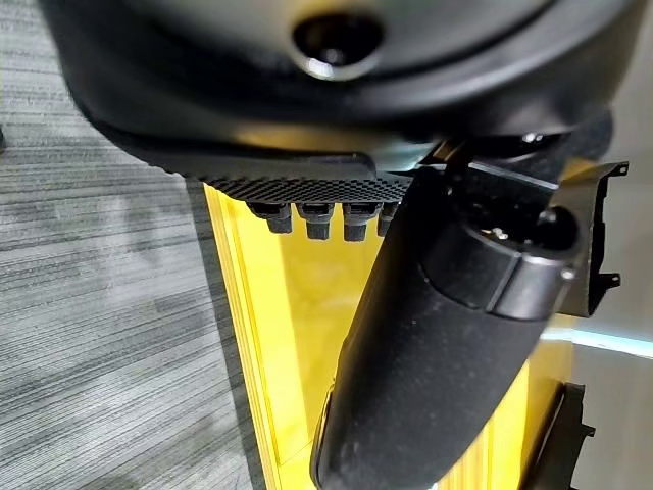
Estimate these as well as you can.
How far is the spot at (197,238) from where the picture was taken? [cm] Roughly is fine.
63 centimetres.
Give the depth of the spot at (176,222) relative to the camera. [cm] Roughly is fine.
59 centimetres.
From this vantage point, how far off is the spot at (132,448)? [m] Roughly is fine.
0.57 metres.
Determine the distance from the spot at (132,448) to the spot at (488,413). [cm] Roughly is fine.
73 centimetres.
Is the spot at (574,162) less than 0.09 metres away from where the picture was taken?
Yes.
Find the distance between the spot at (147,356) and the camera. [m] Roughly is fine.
0.58 metres.
